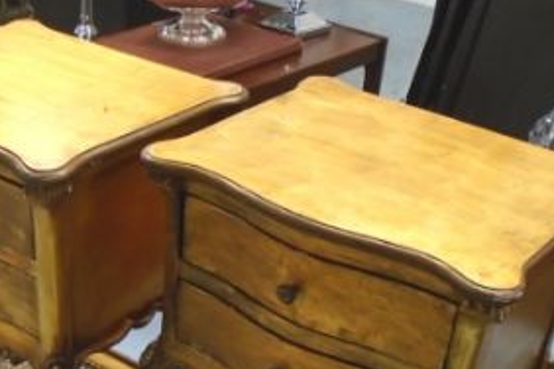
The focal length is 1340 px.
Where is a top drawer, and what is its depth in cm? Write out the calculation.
Location: (321, 289)
Edge pixels: (185, 230), (446, 346)
Apparent span = √((446 − 185)² + (346 − 230)²) = 286 px
Actual span ≈ 33.1 cm
Distance from the camera = focal length × actual span / apparent span = 1340 × 33.1 / 286 = 155.1 cm
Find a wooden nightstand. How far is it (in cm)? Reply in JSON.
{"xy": [358, 332], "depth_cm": 155.2}
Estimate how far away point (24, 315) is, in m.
1.75
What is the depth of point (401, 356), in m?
1.53
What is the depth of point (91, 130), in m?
1.69
